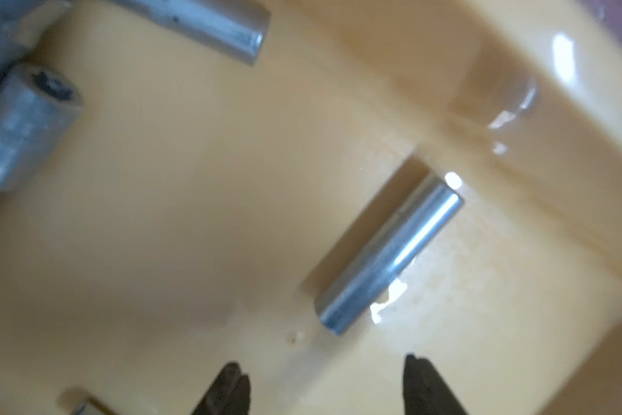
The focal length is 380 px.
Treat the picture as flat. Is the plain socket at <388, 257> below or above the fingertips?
above

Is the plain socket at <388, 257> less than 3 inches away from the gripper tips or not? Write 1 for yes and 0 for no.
1

